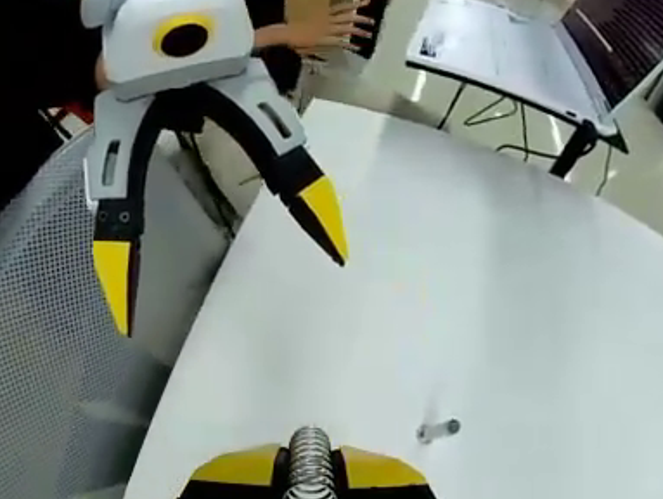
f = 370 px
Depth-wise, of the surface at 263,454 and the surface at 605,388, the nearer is the surface at 263,454.
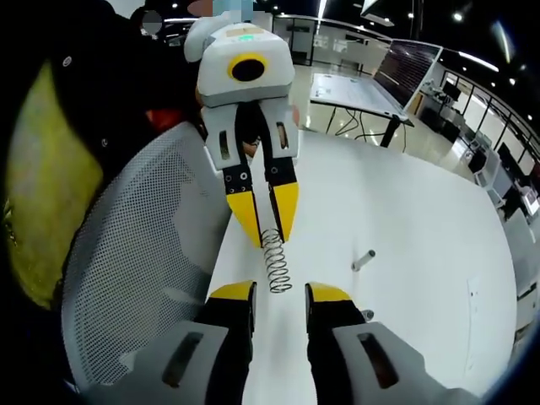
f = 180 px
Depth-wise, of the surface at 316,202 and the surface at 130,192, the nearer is the surface at 130,192.
